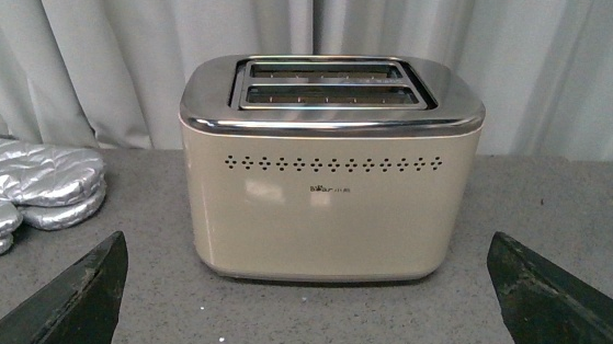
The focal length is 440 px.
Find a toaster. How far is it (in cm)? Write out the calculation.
Pixel: (330, 174)
Edge pixels: (186, 167), (469, 170)
Apparent span = √((469 - 186)² + (170 - 167)²) = 283 px
Physical span ≈ 22.6 cm
Distance from the camera = focal length × physical span / apparent span = 440 × 22.6 / 283 = 35.1 cm
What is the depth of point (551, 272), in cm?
8.3
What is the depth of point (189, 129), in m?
0.336
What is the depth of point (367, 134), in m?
0.319
